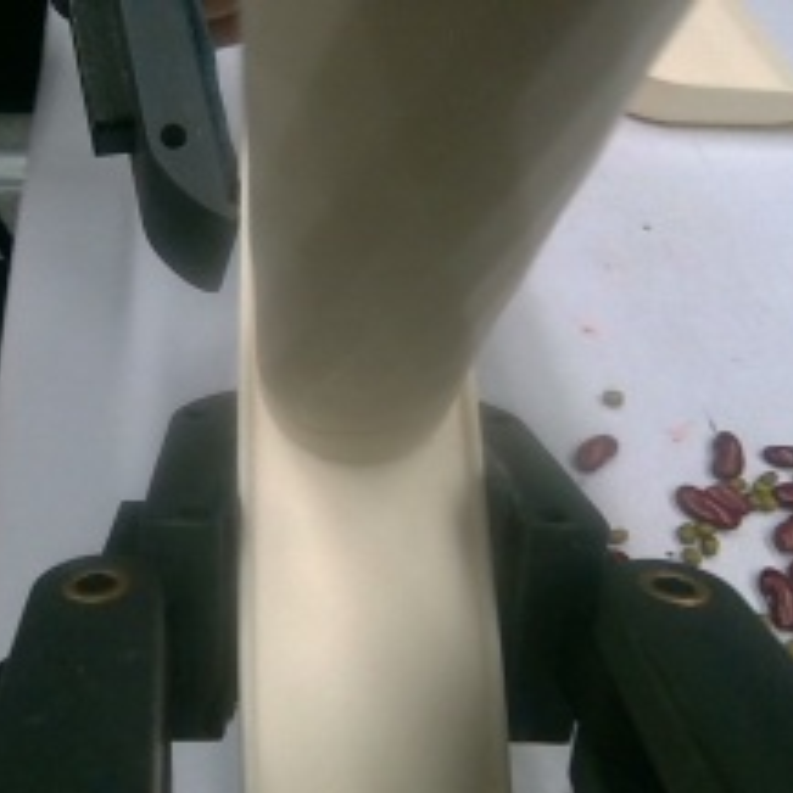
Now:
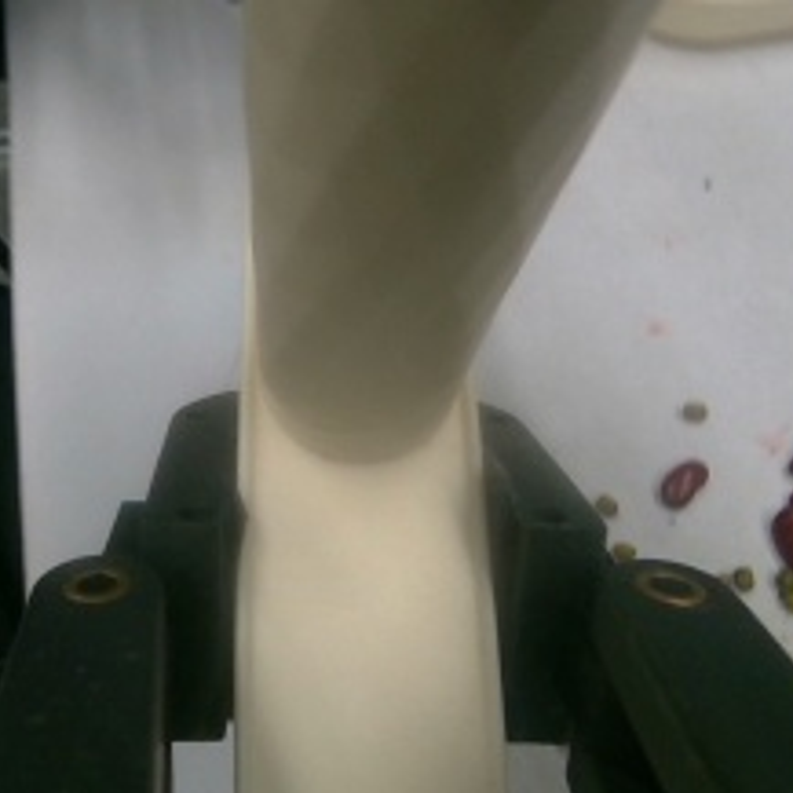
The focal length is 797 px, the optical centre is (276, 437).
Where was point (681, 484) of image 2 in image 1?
[593, 453]
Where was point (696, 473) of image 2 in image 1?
[607, 446]
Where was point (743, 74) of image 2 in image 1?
[686, 149]
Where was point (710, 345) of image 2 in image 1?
[634, 350]
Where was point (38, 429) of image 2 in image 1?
[24, 338]
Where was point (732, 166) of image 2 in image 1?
[669, 216]
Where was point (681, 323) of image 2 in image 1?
[610, 330]
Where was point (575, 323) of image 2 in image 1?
[518, 317]
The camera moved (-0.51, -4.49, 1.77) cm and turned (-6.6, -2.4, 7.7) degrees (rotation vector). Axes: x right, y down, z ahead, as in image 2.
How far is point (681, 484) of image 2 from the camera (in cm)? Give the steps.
In image 1: (593, 453)
Lens distortion: small
Without the rotation = (593, 453) rotated by (6.6, 2.4, -7.7) degrees = (628, 315)
Shift in y = 315 - 484 = -169 px
Pixels from centre = 315 - 437 = -122 px
Depth = (focal length · move down - pixels from centre · move ahead) / shift = (797 · (-4.49) - (-122) · 1.77) / (-169) = (-3578.53 - (-215.94)) / (-169) = -3362.59 / (-169) = 19.9 cm
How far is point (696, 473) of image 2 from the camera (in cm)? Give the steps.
In image 1: (607, 446)
Lens distortion: small
Without the rotation = (607, 446) rotated by (6.6, 2.4, -7.7) degrees = (642, 305)
Shift in y = 305 - 473 = -168 px
Pixels from centre = 305 - 437 = -132 px
Depth = (focal length · move down - pixels from centre · move ahead) / shift = (797 · (-4.49) - (-132) · 1.77) / (-168) = (-3578.53 - (-233.64)) / (-168) = -3344.89 / (-168) = 19.9 cm
